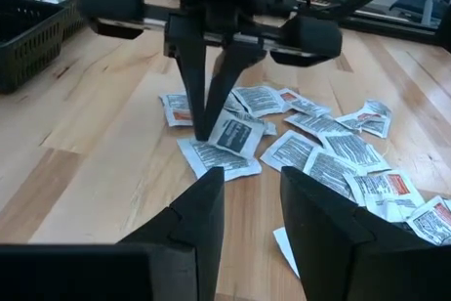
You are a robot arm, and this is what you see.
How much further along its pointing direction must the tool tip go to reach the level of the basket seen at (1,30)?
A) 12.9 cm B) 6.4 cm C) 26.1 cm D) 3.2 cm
C)
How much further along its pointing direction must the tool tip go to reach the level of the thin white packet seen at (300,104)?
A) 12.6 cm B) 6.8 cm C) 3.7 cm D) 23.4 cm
D)
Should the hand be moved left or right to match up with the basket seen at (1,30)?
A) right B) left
B)
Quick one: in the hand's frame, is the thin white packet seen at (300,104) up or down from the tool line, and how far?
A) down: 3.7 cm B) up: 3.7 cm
A)
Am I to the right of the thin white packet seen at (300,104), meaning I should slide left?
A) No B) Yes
A)
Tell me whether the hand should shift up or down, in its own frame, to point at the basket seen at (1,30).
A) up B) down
A)
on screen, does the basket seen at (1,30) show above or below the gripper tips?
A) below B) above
B)
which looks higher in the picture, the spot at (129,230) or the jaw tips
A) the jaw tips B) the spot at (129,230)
A)
